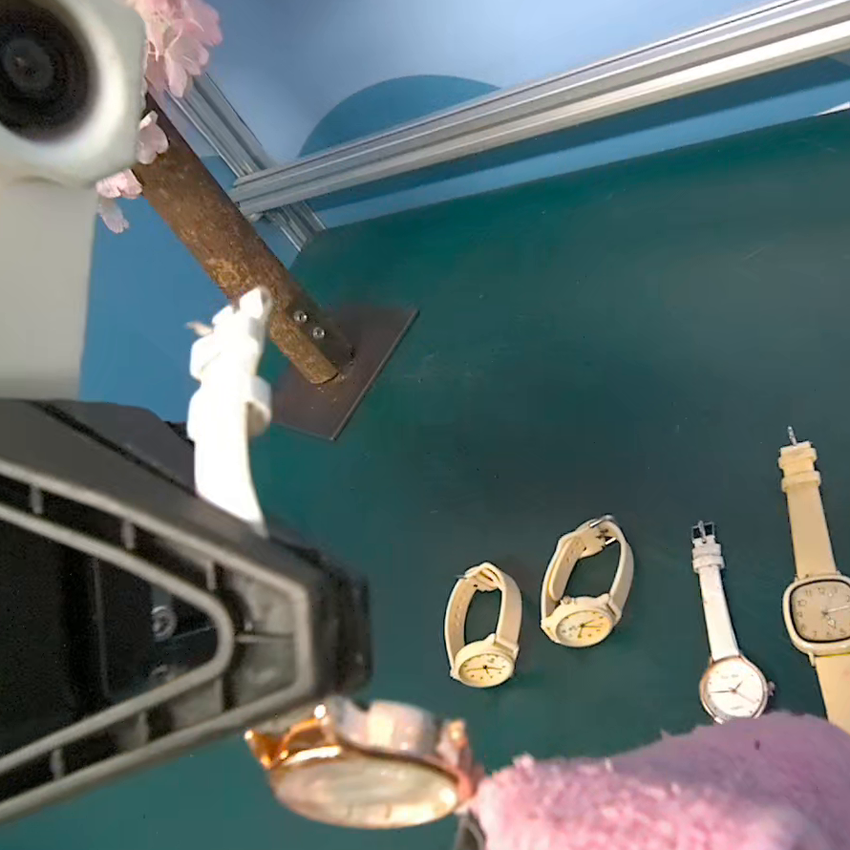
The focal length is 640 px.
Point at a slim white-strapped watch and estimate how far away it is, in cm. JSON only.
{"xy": [480, 661], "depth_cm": 35.5}
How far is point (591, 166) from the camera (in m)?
0.62
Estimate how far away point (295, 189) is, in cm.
75.5
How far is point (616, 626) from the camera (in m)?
0.35
